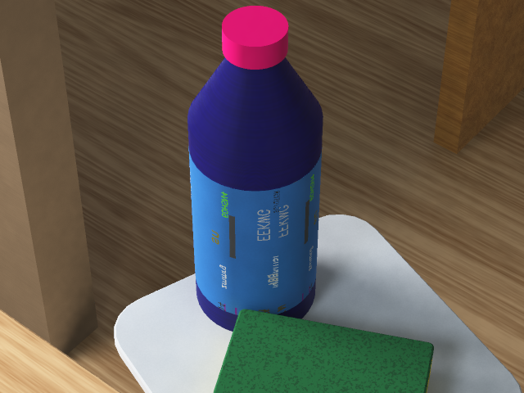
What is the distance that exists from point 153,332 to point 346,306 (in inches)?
4.11

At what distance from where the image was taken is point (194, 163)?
2.101ft

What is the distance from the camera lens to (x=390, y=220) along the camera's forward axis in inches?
87.35

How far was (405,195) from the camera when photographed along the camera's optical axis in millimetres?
2261

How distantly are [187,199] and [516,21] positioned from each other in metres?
0.634

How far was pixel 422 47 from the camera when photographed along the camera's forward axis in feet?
8.339

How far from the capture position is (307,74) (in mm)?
2486

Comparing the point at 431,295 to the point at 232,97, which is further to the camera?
the point at 431,295

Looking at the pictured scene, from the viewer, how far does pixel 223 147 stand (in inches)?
24.25

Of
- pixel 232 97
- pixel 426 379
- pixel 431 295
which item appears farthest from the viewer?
pixel 431 295

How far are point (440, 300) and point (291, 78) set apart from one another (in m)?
0.174

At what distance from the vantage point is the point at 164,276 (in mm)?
2131

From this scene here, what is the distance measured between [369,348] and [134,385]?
1350 mm

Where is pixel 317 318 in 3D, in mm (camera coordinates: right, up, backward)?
(29, -65, -712)

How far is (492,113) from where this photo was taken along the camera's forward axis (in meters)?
2.379

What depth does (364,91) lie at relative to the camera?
245.2 cm

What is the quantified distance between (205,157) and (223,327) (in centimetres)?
11.8

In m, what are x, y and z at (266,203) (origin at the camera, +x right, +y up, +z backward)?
(0.002, -0.003, -0.634)

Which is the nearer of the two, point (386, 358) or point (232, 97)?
point (232, 97)

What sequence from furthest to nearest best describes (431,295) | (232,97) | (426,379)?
1. (431,295)
2. (426,379)
3. (232,97)

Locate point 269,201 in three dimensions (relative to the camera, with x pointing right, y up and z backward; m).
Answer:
(0.004, -0.003, -0.633)

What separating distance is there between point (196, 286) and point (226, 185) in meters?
0.108
